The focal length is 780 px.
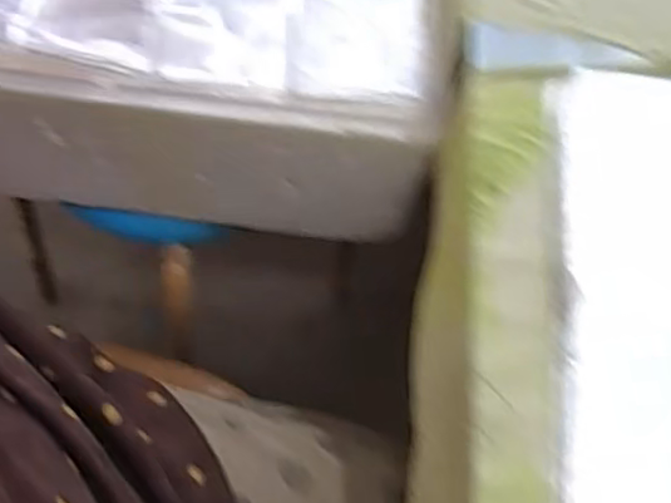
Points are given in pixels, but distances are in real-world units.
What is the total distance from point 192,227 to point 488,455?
0.362 metres

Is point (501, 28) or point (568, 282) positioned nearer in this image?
point (568, 282)

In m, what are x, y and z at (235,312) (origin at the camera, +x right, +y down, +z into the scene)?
(-0.149, 0.086, 1.112)

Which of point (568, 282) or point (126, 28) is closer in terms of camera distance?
point (568, 282)

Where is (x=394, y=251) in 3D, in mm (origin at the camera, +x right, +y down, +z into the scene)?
(72, -2, 1068)

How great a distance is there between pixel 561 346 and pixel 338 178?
22.2cm

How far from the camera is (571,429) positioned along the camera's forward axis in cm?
37.5

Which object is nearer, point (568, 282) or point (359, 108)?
point (568, 282)

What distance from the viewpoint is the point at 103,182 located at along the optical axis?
0.596 meters

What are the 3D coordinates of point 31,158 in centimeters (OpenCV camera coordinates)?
(-23.5, -7.2, 57.5)

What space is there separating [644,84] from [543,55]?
57mm

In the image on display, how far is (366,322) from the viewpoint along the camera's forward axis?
3.585 ft

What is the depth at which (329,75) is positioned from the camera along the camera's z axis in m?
0.517

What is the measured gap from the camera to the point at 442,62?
20.85 inches

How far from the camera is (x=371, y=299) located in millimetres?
1087

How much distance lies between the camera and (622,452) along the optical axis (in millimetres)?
374

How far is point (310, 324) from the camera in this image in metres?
1.104

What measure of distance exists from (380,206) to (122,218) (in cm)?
22.2

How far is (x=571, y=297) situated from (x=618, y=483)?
89 millimetres

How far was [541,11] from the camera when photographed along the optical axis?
0.505m
